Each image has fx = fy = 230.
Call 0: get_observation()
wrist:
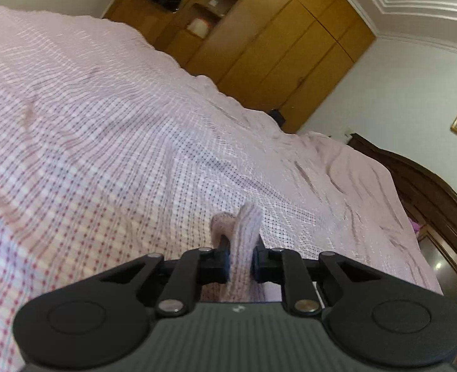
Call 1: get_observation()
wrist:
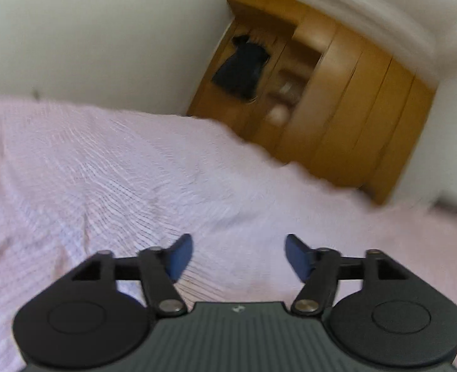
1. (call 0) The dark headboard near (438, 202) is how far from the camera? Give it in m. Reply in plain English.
Depth: 1.23m.
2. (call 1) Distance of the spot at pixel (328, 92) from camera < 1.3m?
No.
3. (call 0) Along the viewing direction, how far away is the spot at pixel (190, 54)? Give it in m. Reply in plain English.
About 2.76m.
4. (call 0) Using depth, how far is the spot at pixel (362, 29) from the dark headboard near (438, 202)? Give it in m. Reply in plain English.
I get 3.18m.
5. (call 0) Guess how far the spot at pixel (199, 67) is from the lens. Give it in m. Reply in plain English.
It's about 2.82m away.
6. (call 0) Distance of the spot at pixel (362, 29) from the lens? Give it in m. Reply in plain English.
About 2.75m from the camera.
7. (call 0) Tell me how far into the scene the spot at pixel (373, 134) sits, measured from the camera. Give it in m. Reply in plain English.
Estimated at 2.31m.
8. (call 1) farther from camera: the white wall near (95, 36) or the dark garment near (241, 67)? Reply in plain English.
The dark garment sits farther back.
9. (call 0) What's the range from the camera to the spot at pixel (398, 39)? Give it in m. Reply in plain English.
It's about 2.35m away.
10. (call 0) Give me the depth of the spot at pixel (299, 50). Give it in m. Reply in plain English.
2.86m or so.
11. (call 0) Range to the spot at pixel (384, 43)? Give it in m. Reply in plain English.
That's 2.60m.
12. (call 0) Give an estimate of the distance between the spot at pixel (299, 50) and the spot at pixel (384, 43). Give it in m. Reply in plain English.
Roughly 1.52m.
